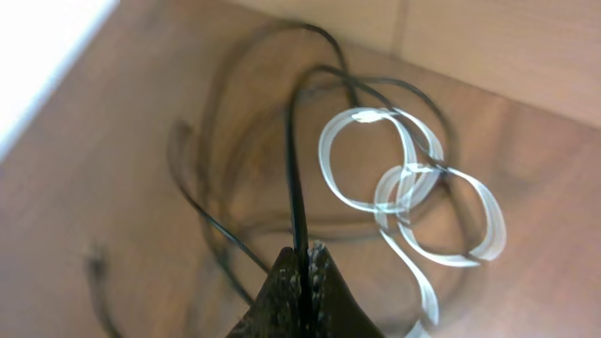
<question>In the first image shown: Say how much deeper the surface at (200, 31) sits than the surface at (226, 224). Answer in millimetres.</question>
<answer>93 millimeters</answer>
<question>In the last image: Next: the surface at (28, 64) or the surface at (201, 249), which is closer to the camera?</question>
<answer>the surface at (201, 249)</answer>
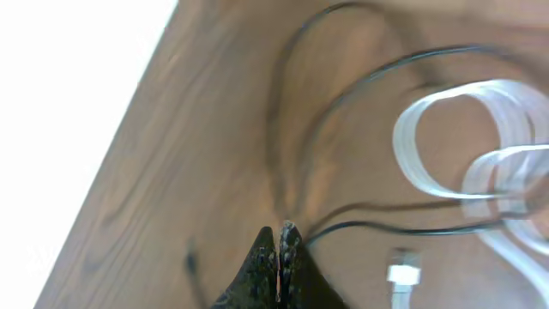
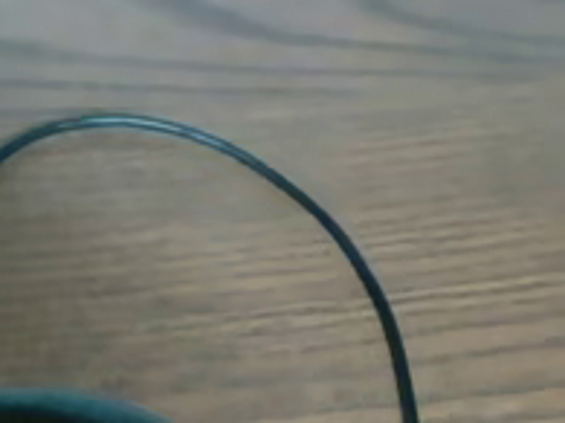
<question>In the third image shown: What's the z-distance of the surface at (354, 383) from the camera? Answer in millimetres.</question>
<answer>349 millimeters</answer>
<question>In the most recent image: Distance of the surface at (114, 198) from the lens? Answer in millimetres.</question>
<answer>365 millimeters</answer>
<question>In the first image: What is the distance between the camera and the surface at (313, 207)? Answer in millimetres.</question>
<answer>306 millimeters</answer>
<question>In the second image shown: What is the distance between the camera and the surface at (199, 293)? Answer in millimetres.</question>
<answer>328 millimeters</answer>
